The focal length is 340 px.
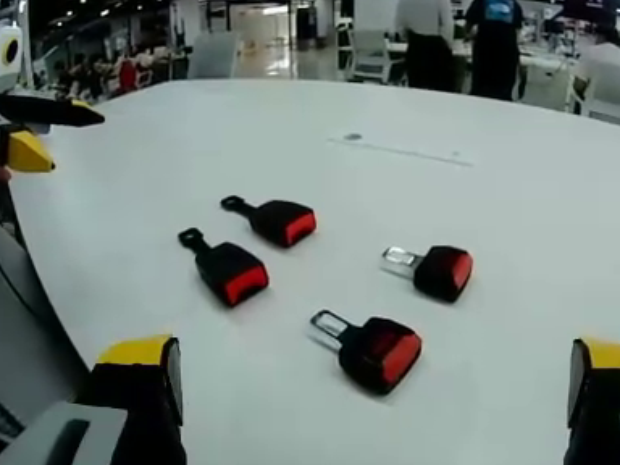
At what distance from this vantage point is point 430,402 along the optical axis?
22.3 cm

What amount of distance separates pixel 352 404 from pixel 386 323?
0.230 ft

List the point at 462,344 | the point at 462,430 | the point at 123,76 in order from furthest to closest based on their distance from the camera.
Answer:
the point at 123,76 > the point at 462,344 > the point at 462,430

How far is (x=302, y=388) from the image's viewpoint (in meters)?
0.248

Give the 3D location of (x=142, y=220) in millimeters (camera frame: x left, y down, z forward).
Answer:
(264, -13, 493)

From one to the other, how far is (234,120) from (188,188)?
455mm

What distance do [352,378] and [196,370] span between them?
5.17 inches

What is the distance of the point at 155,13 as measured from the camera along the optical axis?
549.5cm

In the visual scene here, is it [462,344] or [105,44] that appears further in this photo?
[105,44]

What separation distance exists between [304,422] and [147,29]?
298.44 inches

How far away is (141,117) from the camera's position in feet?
3.824

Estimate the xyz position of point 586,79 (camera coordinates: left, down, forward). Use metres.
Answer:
(-1.921, -1.043, 1.633)

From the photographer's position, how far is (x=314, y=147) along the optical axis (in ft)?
2.338

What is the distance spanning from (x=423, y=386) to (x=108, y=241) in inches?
17.71

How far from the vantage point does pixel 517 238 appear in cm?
37.8

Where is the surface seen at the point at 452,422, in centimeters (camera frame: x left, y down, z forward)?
(-9.6, 14.1, 20.4)

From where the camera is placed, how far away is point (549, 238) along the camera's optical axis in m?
0.368

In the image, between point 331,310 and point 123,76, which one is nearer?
point 331,310

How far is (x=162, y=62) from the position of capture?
168.62 inches

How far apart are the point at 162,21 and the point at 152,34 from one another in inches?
13.34

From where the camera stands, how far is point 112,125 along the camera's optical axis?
1.122 meters

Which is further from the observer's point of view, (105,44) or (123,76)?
(105,44)

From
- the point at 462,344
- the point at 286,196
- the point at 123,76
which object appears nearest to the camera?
the point at 462,344
